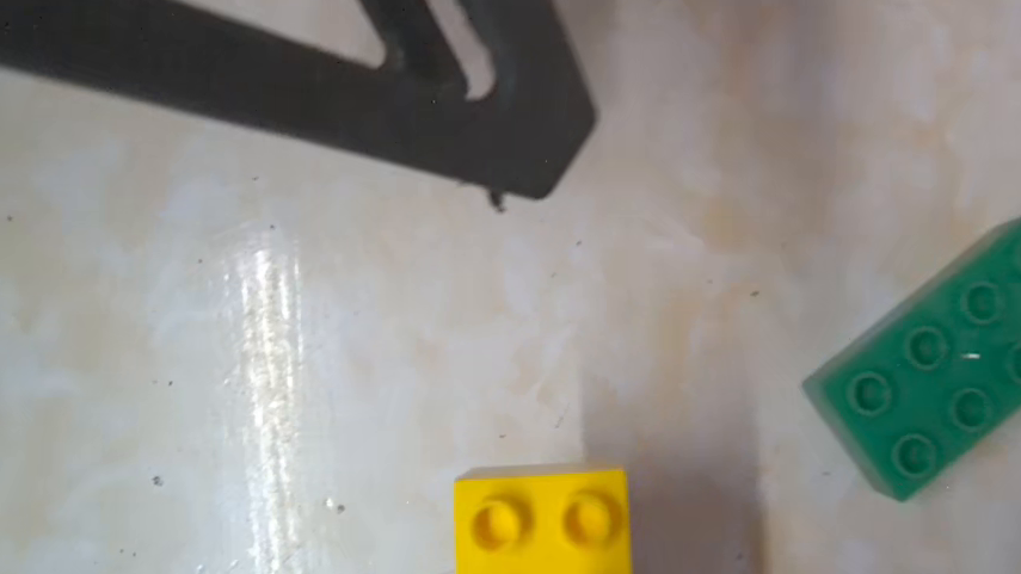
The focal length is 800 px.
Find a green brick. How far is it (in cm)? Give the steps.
Pixel: (1007, 318)
Edges: (910, 296), (1007, 416)
Size in the image = √((1007 - 910)² + (416 - 296)²) = 154 px
True size ≈ 3.3 cm
Depth = focal length × true size / size in the image = 800 × 3.3 / 154 = 17.1 cm
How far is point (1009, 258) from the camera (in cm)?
18.6
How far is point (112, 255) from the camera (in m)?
0.209
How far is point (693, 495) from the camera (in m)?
0.201
